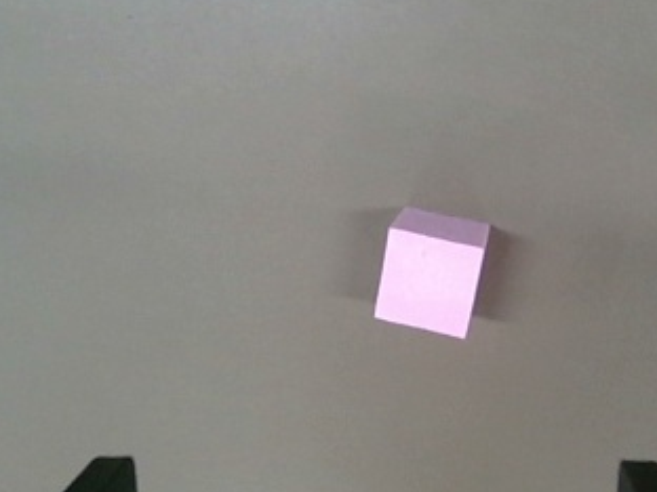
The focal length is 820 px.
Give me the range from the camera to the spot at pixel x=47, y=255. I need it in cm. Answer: 64.9 centimetres
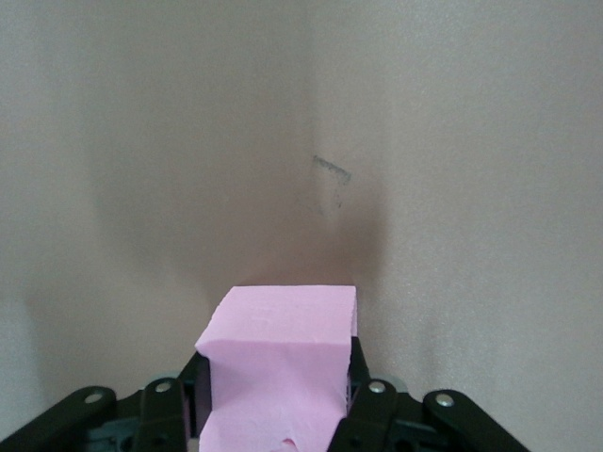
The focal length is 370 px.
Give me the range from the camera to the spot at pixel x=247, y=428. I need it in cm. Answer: 12.7 centimetres
